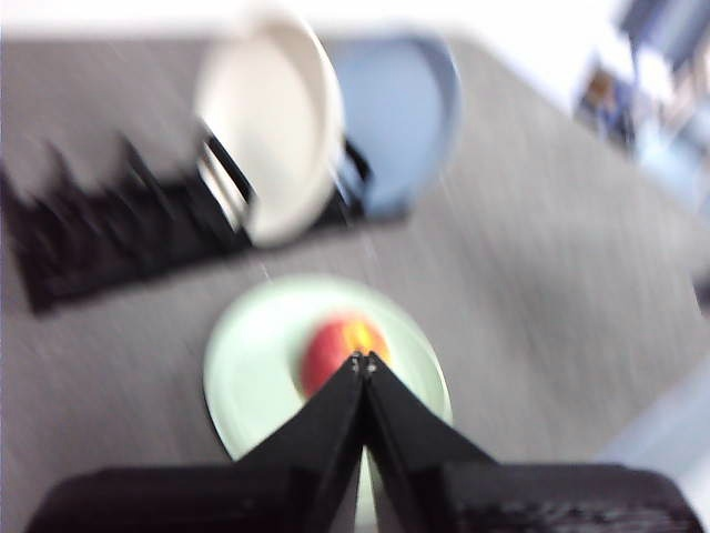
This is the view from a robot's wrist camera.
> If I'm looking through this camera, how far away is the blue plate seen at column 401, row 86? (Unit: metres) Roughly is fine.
Roughly 0.57m from the viewpoint.
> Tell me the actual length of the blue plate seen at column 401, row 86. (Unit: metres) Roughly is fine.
Around 0.20m, longest side.
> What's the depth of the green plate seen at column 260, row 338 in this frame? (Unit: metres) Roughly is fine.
About 0.44m.
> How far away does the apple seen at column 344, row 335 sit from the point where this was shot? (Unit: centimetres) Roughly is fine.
The camera is 39cm from the apple seen at column 344, row 335.
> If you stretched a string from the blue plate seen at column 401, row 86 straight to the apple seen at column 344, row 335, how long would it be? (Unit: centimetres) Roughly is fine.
approx 32cm
